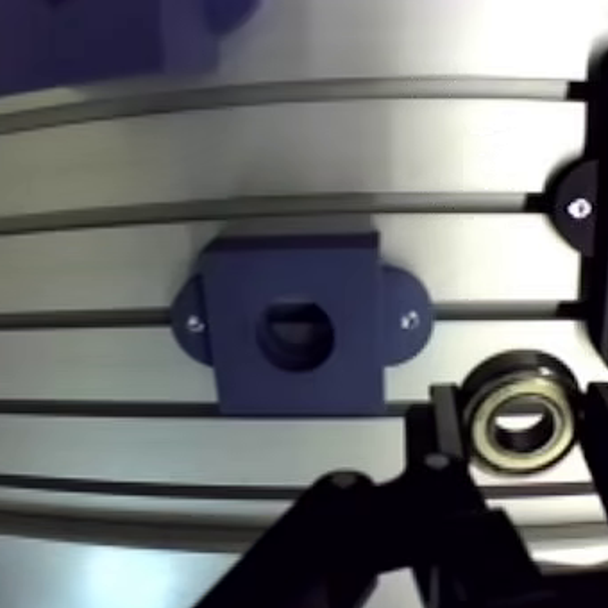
Q: Please estimate how far the slotted table near (42,253) lies from the blue housing near (240,342). Reply in plain English.
A: Taking depth into account, the slotted table near (42,253) and the blue housing near (240,342) are 11.4 centimetres apart.
Q: What does the blue housing near (240,342) measure across? Reply in plain English.
A: To grasp the blue housing near (240,342), the gripper must open about 8.3 centimetres.
Q: In the real world, how long is the blue housing near (240,342)? Reply in plain English.
A: In the real world, the longest dimension of the blue housing near (240,342) is about 11.8 centimetres.
Q: Say which is more distant from the camera: the slotted table near (42,253) or the bearing near (521,380). Reply in plain English.
A: In this photo, of the slotted table near (42,253) and the bearing near (521,380), the more distant one is the slotted table.
